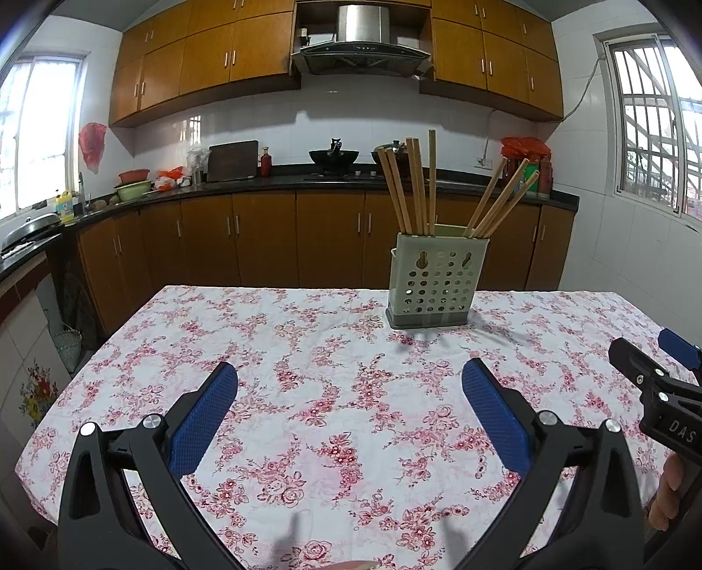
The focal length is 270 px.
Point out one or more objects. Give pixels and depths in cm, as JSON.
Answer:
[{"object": "flowered tablecloth", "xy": [324, 395], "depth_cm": 27.8}, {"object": "pale green perforated utensil holder", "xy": [437, 281], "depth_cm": 37.0}]

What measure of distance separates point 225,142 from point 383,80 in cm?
131.0

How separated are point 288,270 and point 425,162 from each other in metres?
1.304

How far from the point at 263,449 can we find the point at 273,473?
0.029m

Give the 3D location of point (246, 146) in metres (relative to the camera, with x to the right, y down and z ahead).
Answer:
(-0.785, -1.050, 1.752)

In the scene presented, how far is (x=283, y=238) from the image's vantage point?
4.984 ft

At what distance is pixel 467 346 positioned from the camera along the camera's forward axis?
359mm

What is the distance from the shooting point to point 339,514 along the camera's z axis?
154mm

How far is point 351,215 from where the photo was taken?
4.836ft

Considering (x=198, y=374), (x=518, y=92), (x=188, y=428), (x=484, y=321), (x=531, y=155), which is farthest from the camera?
(x=531, y=155)

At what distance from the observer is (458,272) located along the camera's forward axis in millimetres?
371

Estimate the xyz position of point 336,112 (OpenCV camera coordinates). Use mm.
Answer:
(-98, -1271, 1706)

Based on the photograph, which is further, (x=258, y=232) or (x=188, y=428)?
(x=258, y=232)

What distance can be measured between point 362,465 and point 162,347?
1.039ft

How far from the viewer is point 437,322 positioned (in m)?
0.403

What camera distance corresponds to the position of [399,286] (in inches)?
14.62

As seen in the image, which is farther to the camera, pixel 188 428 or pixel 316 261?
pixel 316 261

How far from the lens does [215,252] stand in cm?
153.9
